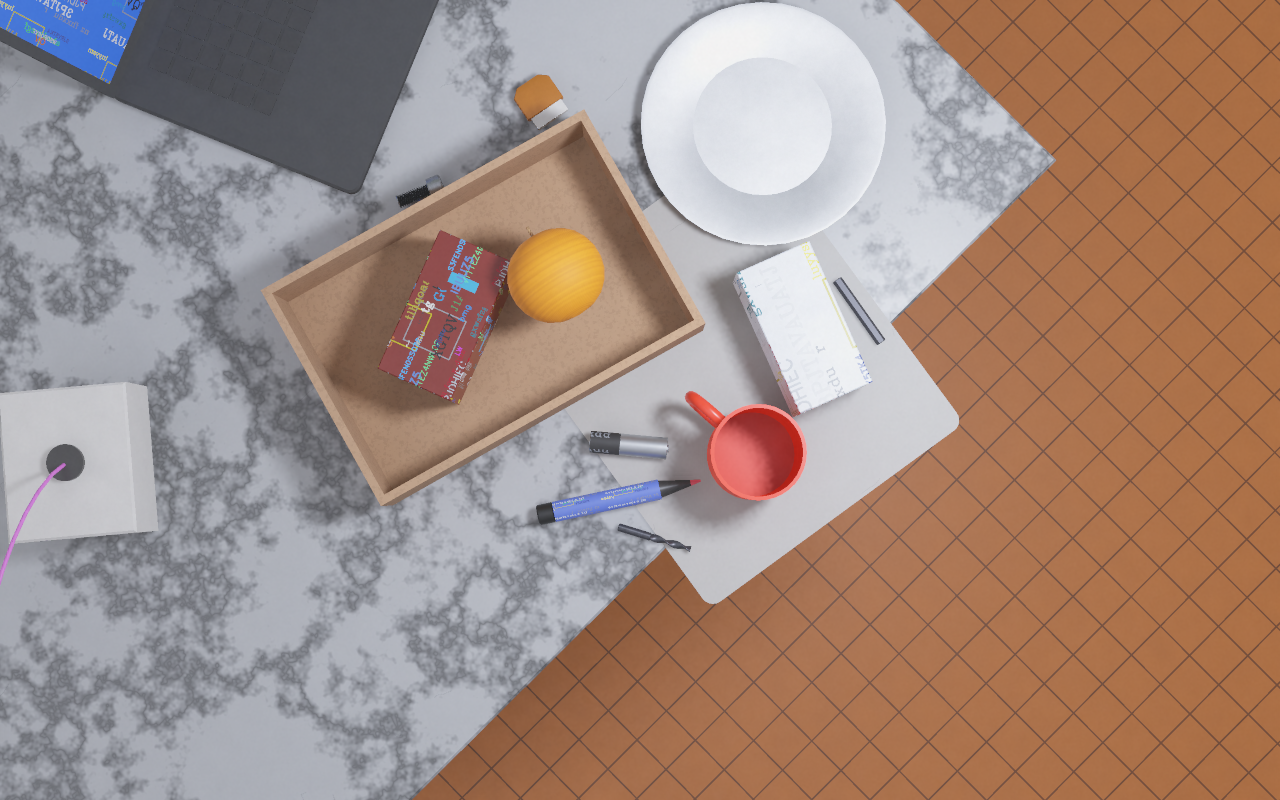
Operator: How far from the camera would you say the battery at (x=628, y=445) is? I need it in meters. Tell me briefly.
Robot: Depth: 1.64 meters.
Operator: How far from the camera would you say the bolt at (x=421, y=191) is? I need it in meters. Tell me briefly.
Robot: Depth: 1.65 meters.
Operator: How far from the camera would you say the surface at (x=148, y=105) is? I need it in meters. Tell me briefly.
Robot: Depth: 1.66 meters.
Operator: How far from the camera would you say the surface at (x=1047, y=193) is? I need it in meters. Tell me briefly.
Robot: Depth: 2.62 meters.
Operator: How far from the camera would you say the surface at (x=966, y=554) is? I need it in meters. Tell me briefly.
Robot: Depth: 2.59 meters.
Operator: How far from the camera would you say the surface at (x=162, y=61) is? I need it in meters. Tell me briefly.
Robot: Depth: 1.66 meters.
Operator: Find the distance between the surface at (x=904, y=329) and the camera. I need it in meters. Tell me briefly.
Robot: 2.61 meters, roughly.
